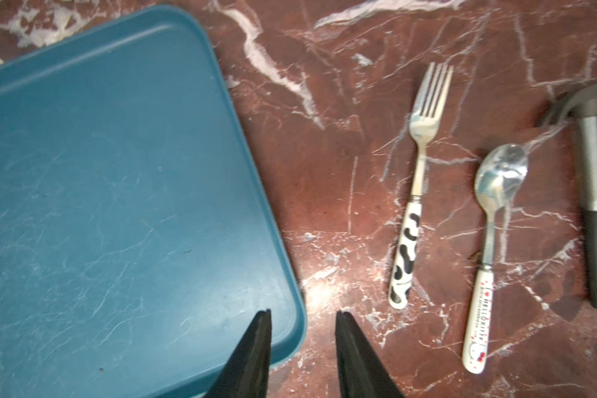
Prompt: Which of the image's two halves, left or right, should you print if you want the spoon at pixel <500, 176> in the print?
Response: Right.

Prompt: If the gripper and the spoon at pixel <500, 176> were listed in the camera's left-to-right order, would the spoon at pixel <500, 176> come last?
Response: Yes.

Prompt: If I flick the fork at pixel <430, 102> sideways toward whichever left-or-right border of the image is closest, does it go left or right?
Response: Right.

